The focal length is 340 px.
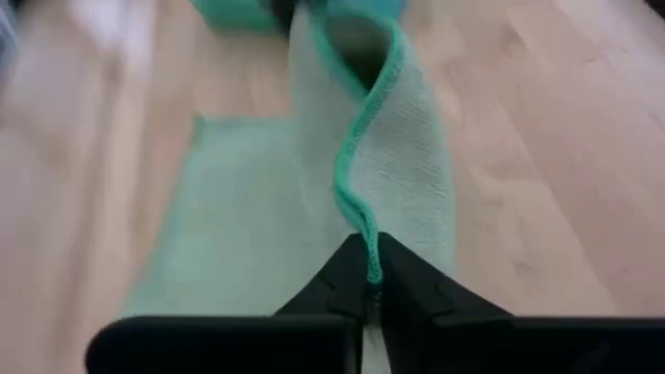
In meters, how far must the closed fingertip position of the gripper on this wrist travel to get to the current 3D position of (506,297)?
0.16

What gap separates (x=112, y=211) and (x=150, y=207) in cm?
3.9

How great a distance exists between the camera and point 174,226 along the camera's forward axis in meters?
0.29

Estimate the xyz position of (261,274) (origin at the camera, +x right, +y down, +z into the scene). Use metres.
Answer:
(-0.054, 0.065, 0.255)

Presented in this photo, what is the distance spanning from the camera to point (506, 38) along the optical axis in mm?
317

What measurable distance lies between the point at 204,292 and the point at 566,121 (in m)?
0.32

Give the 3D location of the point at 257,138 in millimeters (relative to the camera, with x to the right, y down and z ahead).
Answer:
(-71, -47, 315)

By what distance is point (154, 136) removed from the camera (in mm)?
340

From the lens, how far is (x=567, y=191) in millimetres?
242

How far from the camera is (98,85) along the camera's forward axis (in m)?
0.40

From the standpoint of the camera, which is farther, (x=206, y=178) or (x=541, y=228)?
(x=206, y=178)

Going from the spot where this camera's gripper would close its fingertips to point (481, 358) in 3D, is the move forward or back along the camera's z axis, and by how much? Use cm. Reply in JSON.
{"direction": "back", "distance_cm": 6.8}

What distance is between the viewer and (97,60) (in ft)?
1.37

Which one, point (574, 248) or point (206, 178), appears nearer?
point (574, 248)

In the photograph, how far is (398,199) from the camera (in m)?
0.13

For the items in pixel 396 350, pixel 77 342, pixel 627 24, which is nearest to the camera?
pixel 396 350

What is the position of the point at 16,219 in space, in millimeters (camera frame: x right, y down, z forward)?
(-306, 30, 322)

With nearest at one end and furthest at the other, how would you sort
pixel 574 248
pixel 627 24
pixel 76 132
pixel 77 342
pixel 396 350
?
pixel 396 350 < pixel 574 248 < pixel 77 342 < pixel 627 24 < pixel 76 132

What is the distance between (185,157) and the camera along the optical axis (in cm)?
32.0

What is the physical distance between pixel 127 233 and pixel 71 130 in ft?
0.55

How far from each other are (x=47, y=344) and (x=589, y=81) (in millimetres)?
486

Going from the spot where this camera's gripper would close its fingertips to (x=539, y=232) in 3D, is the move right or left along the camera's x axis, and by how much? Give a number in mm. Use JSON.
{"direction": "right", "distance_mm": 134}

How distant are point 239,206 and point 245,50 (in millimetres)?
194

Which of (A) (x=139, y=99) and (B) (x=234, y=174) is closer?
(B) (x=234, y=174)

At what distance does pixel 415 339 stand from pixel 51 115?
48.1cm

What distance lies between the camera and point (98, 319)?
261mm

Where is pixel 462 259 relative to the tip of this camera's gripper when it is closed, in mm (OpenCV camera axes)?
(80, 31, 125)
